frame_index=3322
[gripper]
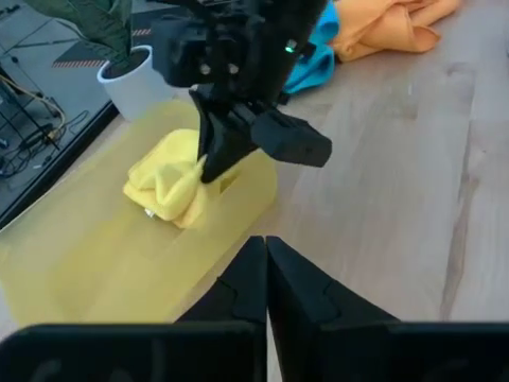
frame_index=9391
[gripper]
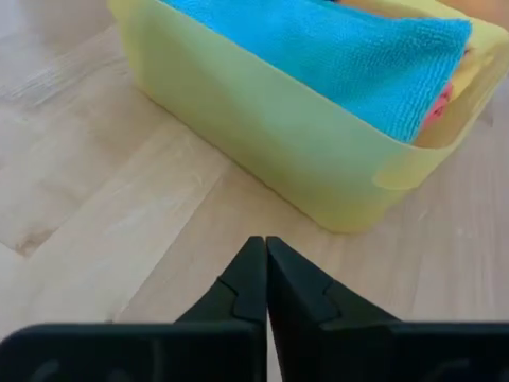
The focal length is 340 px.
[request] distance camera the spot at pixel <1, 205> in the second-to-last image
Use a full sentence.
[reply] The camera is separated from the spot at pixel <1, 205> in the second-to-last image by 81.1 inches.
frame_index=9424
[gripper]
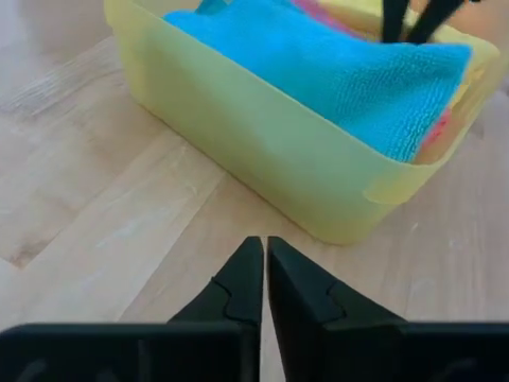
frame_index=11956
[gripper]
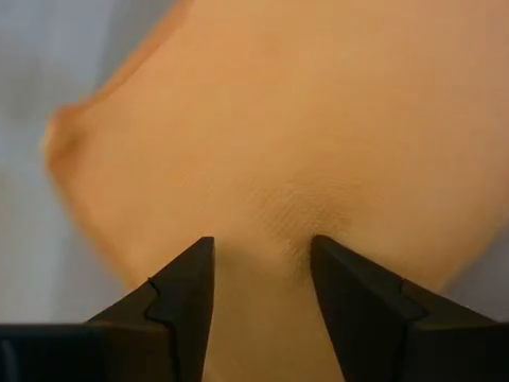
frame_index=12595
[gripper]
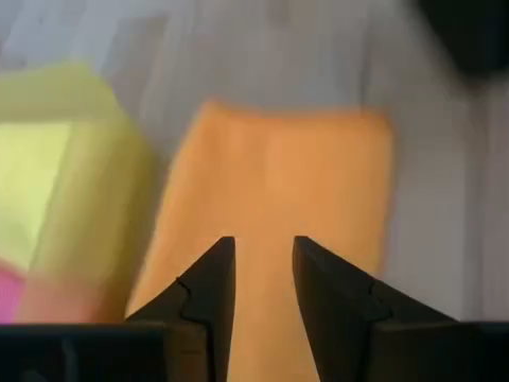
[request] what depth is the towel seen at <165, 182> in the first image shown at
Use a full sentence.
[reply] The camera sees the towel seen at <165, 182> in the first image shown at a depth of 12.8 inches.
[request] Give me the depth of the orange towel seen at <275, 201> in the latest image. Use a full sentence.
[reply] The depth of the orange towel seen at <275, 201> in the latest image is 6.8 inches.
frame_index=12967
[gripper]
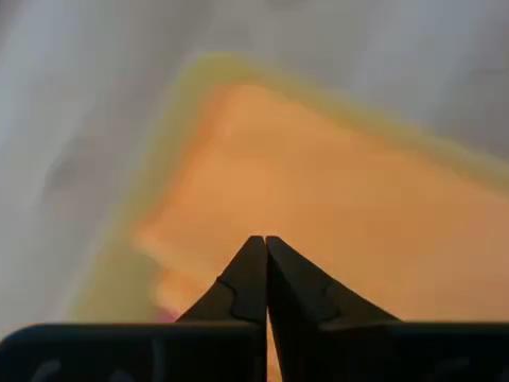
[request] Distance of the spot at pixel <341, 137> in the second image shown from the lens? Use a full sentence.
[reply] The range from the camera to the spot at pixel <341, 137> in the second image shown is 4.9 inches.
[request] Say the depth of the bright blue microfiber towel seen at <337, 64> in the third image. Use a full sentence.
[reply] The depth of the bright blue microfiber towel seen at <337, 64> in the third image is 6.2 inches.
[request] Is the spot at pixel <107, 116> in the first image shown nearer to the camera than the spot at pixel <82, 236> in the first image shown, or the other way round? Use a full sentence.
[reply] Between the spot at pixel <82, 236> in the first image shown and the spot at pixel <107, 116> in the first image shown, the lens is nearest to the spot at pixel <82, 236> in the first image shown.
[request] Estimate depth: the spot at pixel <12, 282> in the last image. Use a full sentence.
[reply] Along the camera's viewing axis, the spot at pixel <12, 282> in the last image is 8.7 inches out.
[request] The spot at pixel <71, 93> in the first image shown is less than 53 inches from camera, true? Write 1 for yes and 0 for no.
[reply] 0
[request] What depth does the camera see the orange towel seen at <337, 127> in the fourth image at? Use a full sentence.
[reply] The camera depth at the orange towel seen at <337, 127> in the fourth image is 4.6 inches.
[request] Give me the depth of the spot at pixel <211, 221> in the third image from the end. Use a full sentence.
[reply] Looking through the camera, the spot at pixel <211, 221> in the third image from the end is about 4.9 inches away.
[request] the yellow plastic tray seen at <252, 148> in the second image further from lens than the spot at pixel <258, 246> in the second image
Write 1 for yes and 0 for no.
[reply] 1
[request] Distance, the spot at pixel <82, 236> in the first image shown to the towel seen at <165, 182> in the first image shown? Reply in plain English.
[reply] Straight-line distance, the spot at pixel <82, 236> in the first image shown to the towel seen at <165, 182> in the first image shown: 5.3 inches.
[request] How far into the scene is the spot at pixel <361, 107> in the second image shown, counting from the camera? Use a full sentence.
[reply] The camera is separated from the spot at pixel <361, 107> in the second image shown by 5.8 inches.
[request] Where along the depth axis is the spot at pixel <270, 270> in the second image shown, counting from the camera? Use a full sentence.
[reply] The spot at pixel <270, 270> in the second image shown is at a depth of 3.4 inches.
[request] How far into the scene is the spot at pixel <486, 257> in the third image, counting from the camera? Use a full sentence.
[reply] From where the picture was taken, the spot at pixel <486, 257> in the third image is about 7.2 inches away.
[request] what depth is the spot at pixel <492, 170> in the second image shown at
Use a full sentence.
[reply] The spot at pixel <492, 170> in the second image shown is at a depth of 8.6 inches.
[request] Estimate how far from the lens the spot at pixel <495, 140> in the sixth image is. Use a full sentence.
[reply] From the lens, the spot at pixel <495, 140> in the sixth image is about 6.9 inches away.
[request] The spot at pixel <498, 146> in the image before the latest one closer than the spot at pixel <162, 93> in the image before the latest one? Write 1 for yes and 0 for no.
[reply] 1
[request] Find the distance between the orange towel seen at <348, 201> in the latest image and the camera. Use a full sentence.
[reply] Relative to the camera, the orange towel seen at <348, 201> in the latest image sits at a depth of 7.3 inches.
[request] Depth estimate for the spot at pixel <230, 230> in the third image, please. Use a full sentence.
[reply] The distance between the lens and the spot at pixel <230, 230> in the third image is 6.5 inches.
